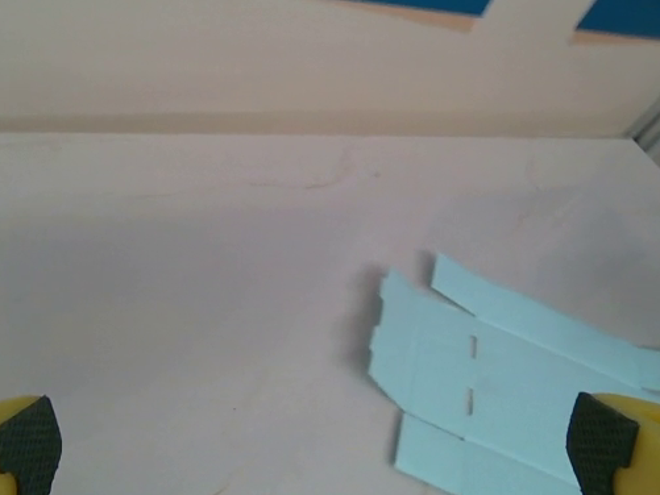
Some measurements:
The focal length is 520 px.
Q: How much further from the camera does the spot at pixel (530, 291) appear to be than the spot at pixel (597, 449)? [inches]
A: 14.2
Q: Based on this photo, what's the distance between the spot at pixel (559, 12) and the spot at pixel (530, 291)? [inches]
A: 10.8
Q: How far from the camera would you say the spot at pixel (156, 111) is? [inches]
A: 16.4
